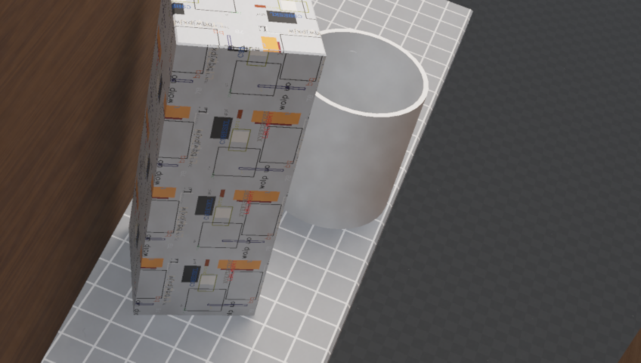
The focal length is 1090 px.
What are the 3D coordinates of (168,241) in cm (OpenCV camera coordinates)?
(-8.1, 3.2, 58.0)

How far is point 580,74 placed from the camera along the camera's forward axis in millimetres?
2299

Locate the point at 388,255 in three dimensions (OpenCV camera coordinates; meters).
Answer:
(0.112, 0.122, 1.785)

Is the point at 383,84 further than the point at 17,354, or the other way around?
the point at 383,84

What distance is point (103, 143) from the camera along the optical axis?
0.562m

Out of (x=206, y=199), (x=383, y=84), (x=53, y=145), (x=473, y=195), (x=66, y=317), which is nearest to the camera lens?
(x=53, y=145)

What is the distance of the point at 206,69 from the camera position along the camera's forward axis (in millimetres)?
503

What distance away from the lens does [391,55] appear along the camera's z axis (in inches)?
27.69

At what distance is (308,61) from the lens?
509 millimetres

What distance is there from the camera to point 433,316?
1.710 metres

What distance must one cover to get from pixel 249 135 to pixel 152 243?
3.52 inches

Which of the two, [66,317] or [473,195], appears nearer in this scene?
[66,317]

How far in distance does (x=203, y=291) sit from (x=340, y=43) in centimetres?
19.3

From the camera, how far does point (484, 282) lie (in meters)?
1.790

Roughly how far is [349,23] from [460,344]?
90.7 cm

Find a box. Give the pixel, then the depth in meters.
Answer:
(219, 150), 0.540 meters

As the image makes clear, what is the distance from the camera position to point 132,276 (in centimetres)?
63.1

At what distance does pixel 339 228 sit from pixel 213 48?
0.237m
